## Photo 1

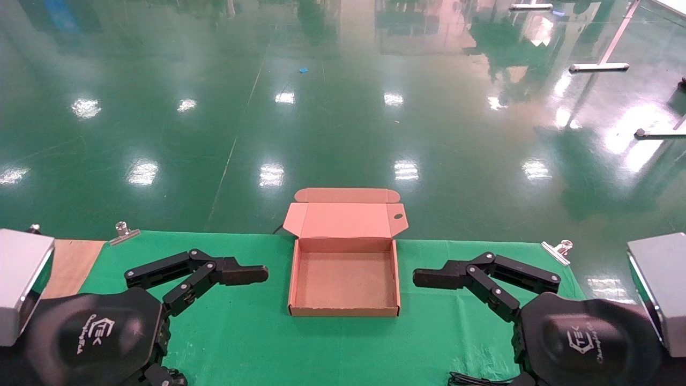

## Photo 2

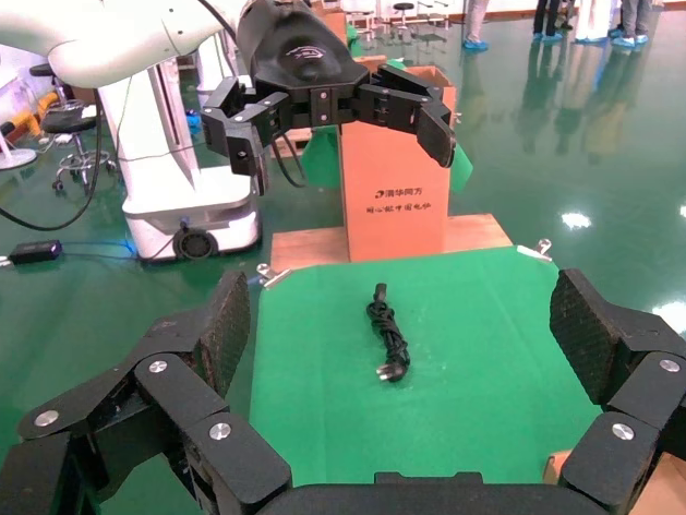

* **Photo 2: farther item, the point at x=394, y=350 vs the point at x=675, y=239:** the point at x=675, y=239
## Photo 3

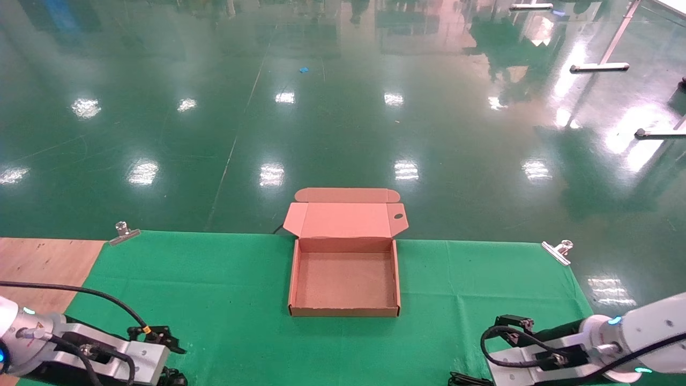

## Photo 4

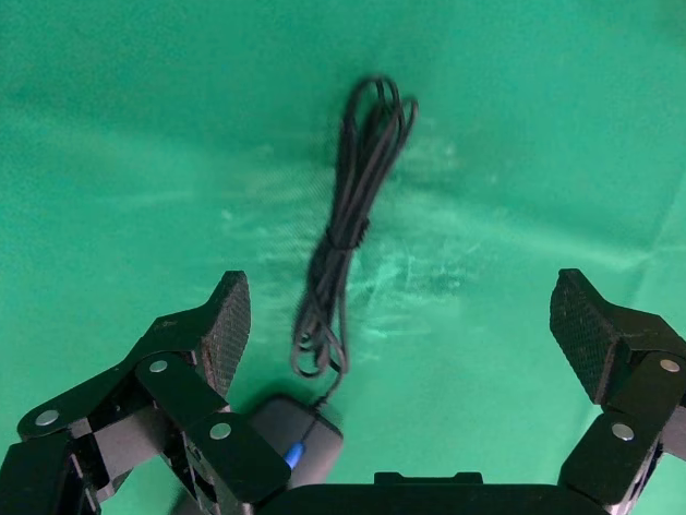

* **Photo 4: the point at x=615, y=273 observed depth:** 0.25 m
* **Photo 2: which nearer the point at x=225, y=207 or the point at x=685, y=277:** the point at x=685, y=277
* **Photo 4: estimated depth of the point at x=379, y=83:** 0.20 m
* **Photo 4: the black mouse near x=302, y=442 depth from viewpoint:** 0.24 m
